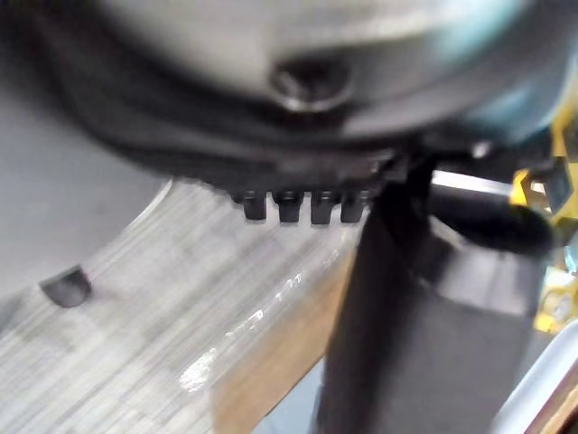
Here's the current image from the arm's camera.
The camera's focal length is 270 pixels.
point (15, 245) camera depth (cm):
9
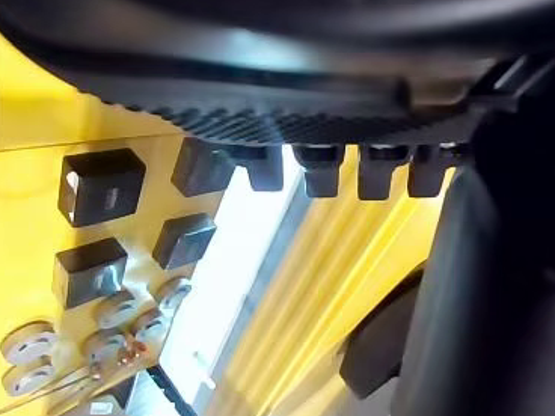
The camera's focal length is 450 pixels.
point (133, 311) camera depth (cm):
117
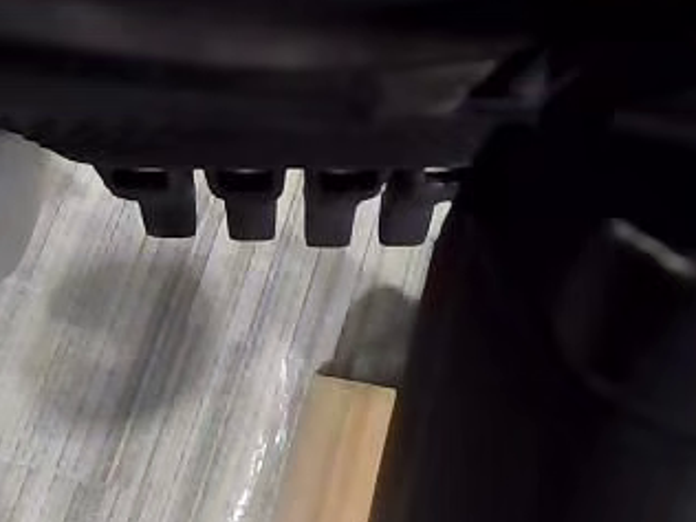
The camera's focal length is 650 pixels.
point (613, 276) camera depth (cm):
4
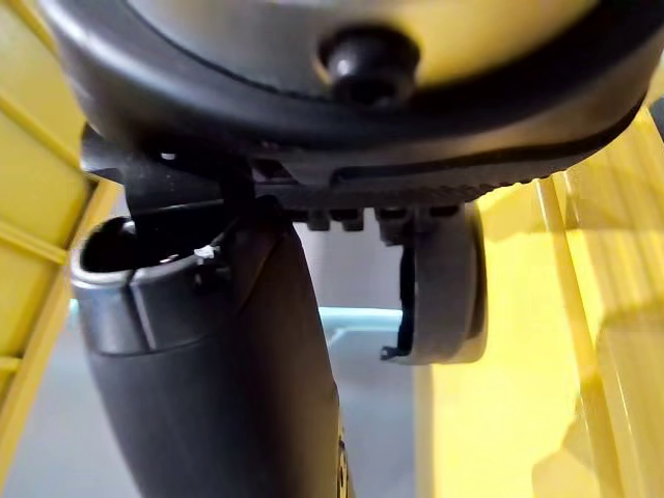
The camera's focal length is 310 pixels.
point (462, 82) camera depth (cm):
5
